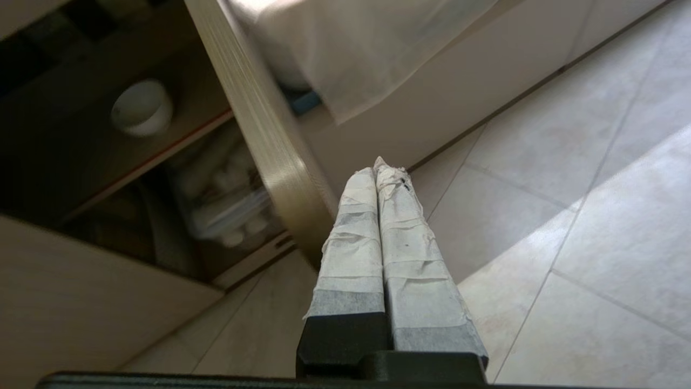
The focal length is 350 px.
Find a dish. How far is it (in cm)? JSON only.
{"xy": [142, 108], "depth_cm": 69.9}
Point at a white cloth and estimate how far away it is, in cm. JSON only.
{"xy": [367, 48], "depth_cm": 65.5}
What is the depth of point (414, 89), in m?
0.761
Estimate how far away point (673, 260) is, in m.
0.836
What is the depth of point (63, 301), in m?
0.649
